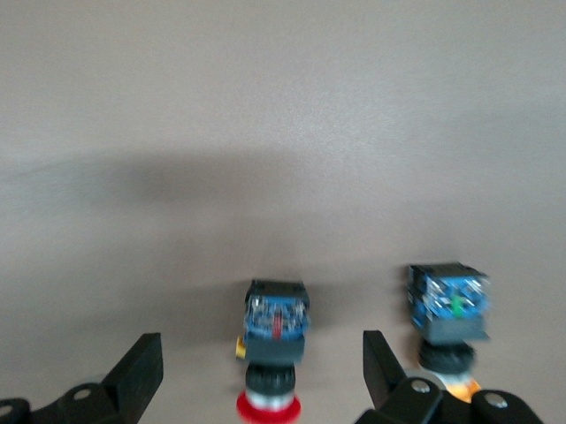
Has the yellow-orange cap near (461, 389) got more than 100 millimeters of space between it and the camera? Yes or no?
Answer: yes
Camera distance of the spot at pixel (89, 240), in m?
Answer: 0.20 meters
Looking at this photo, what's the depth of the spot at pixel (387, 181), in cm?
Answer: 20 centimeters
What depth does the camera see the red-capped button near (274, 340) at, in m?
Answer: 0.18 meters
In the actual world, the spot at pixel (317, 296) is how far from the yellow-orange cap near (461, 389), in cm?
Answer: 10 centimeters
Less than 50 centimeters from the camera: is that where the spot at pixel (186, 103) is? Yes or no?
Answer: yes
